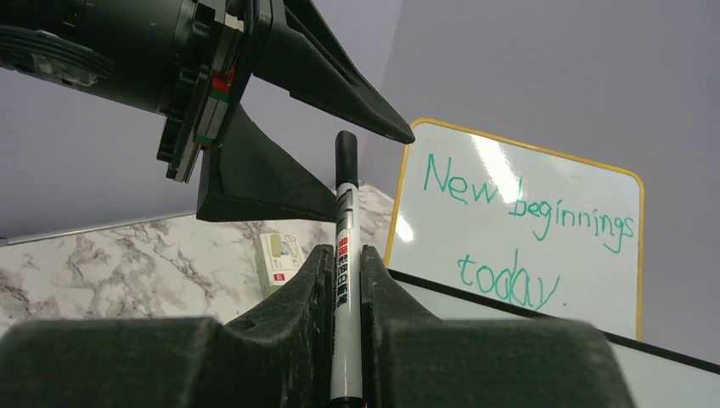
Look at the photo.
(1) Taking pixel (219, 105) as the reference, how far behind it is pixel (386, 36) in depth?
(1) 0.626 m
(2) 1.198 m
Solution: (1) 0.626 m
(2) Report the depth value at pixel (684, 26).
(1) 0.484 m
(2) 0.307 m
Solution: (1) 0.484 m
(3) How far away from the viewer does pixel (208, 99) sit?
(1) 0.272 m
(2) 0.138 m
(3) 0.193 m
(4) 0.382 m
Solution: (2) 0.138 m
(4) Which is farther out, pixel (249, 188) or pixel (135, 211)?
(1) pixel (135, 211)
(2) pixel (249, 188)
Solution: (1) pixel (135, 211)
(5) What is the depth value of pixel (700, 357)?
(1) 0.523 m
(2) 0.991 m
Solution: (1) 0.523 m
